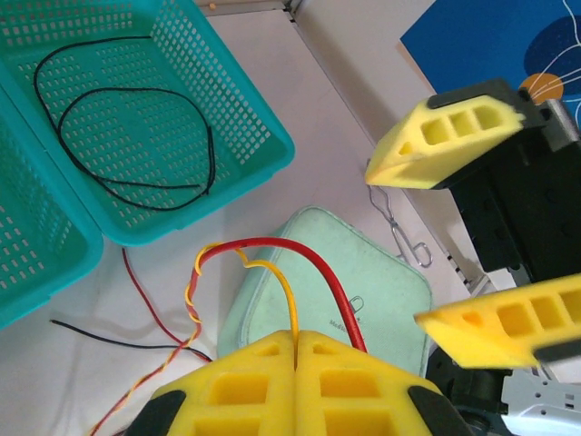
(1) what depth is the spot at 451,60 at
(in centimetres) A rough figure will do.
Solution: around 63 cm
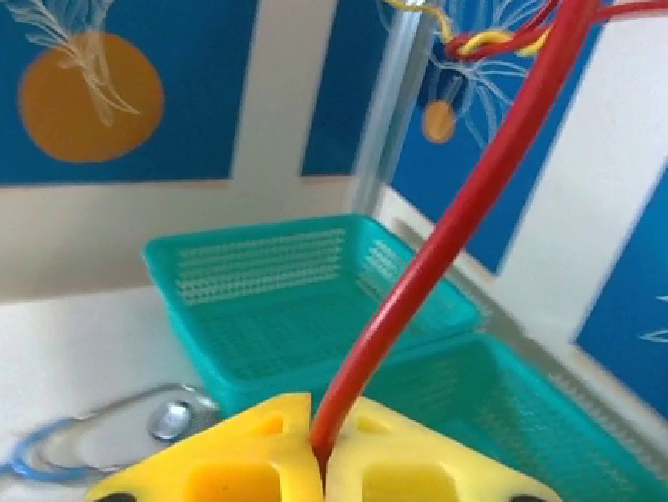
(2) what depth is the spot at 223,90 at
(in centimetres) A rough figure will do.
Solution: around 76 cm
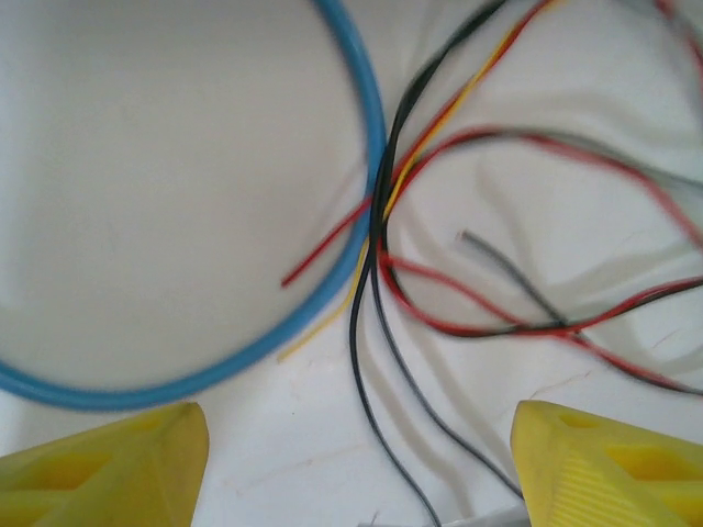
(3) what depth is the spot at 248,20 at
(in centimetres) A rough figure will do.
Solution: around 18 cm
